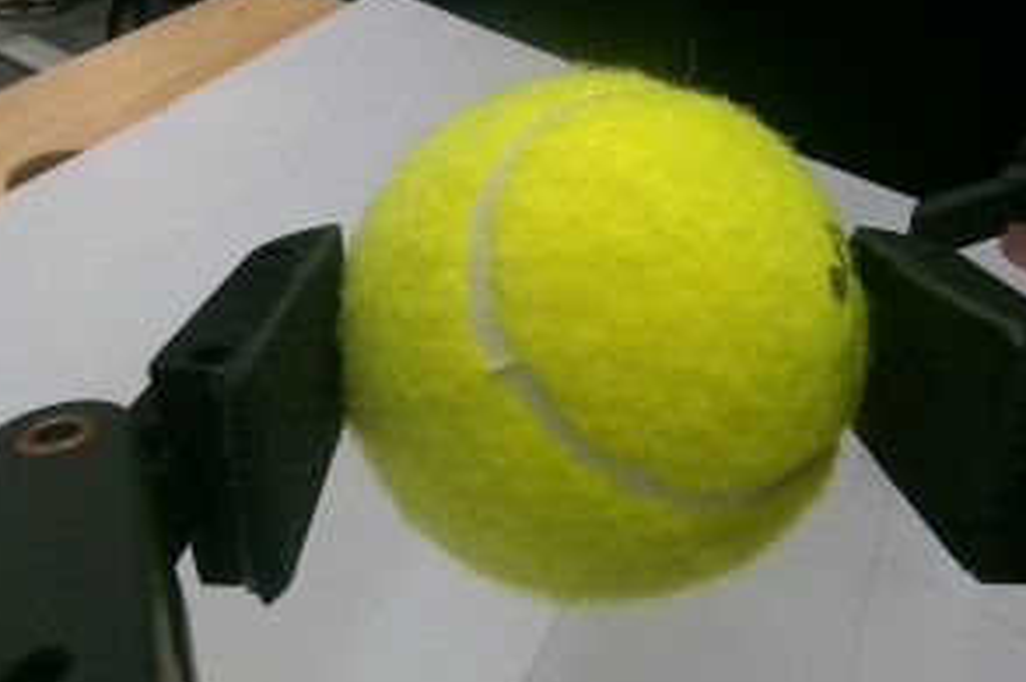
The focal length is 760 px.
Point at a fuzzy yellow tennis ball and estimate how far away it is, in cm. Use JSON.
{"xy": [604, 302], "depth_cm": 6.5}
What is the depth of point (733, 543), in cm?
7.6
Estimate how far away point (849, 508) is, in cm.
29.4
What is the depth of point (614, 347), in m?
0.065
